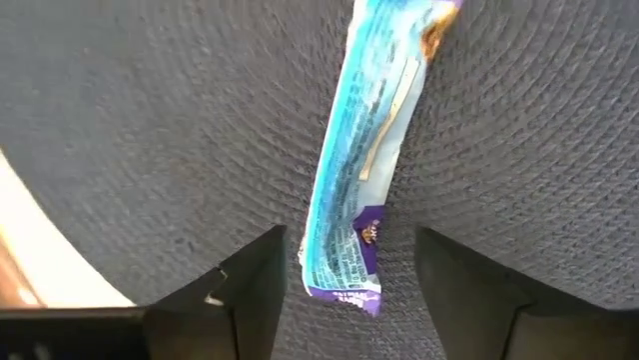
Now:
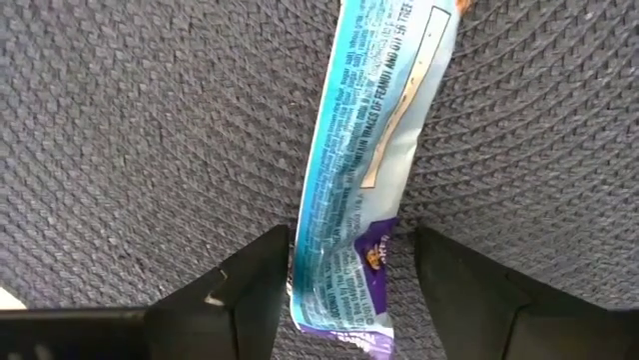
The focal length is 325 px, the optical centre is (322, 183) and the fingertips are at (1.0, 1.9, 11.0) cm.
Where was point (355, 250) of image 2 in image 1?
[353, 228]
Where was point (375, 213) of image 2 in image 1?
[368, 200]
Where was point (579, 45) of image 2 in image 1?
[520, 82]
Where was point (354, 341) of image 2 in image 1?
[351, 300]
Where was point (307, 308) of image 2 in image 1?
[316, 270]
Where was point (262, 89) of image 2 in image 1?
[287, 115]
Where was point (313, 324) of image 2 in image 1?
[319, 285]
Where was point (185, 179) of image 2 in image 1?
[228, 181]
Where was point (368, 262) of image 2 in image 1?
[363, 238]
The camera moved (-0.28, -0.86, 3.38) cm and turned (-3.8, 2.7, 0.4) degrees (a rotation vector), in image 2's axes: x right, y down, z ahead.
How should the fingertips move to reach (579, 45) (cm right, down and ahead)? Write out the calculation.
In image 1: (520, 82)
Lens distortion: small
With the camera's turn undone = (520, 82) rotated by (3.8, -2.7, -0.4) degrees = (503, 60)
Shift in x = 503 - 579 = -76 px
Pixels from centre = 503 - 322 = 181 px
Depth = (focal length · move right - pixels from centre · move ahead) / shift = (325 · (-0.28) - 181 · 3.38) / (-76) = (-91 - 611.78) / (-76) = -702.78 / (-76) = 9.2 cm
Right of the camera = (x - centre x) · depth / focal length = (579 - 322) · 9.2 / 325 = 7.3 cm
Down from the camera = (y - centre y) · depth / focal length = (45 - 183) · 9.2 / 325 = -3.9 cm
Offset = (right, down, depth) - fingertips = (7.3, -3.9, 9.2) - (1.0, 1.9, 11.0) = (6.3, -5.8, -1.8) cm
Would closing now pinch that exact spot? no
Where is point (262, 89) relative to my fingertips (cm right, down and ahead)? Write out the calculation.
In image 1: (287, 115)
Lens distortion: small
With the camera's turn undone = (287, 115) rotated by (3.8, -2.7, -0.4) degrees = (270, 92)
Shift in x = 270 - 262 = 8 px, too small to triangulate
Depth by eye ≈ 9.9 cm
Right of the camera = (x - centre x) · depth / focal length = (262 - 322) · 9.9 / 325 = -1.8 cm
Down from the camera = (y - centre y) · depth / focal length = (89 - 183) · 9.9 / 325 = -2.9 cm
Offset = (right, down, depth) - fingertips = (-1.8, -2.9, 9.9) - (1.0, 1.9, 11.0) = (-2.8, -4.8, -1.1) cm
Would closing now pinch that exact spot? no
